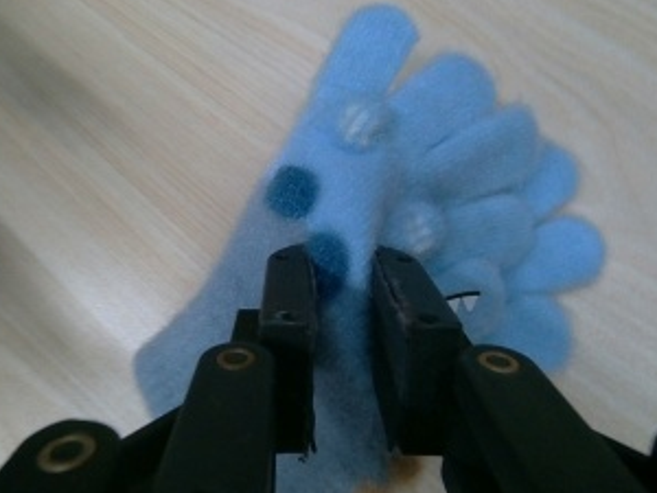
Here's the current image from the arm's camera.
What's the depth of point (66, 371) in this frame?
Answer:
15 cm
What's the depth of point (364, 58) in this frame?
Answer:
9 cm
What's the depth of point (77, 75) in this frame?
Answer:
17 cm
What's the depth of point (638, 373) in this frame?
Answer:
14 cm
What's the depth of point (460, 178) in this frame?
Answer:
10 cm
